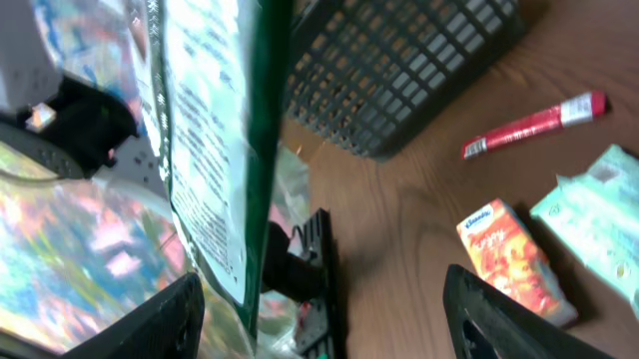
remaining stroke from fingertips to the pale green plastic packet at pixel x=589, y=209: 14.8 centimeters.
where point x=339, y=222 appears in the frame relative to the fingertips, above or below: Above.
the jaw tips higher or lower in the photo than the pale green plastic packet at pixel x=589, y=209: Lower.
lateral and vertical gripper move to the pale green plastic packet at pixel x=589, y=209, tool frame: Right 21.3 centimeters, down 5.6 centimeters.
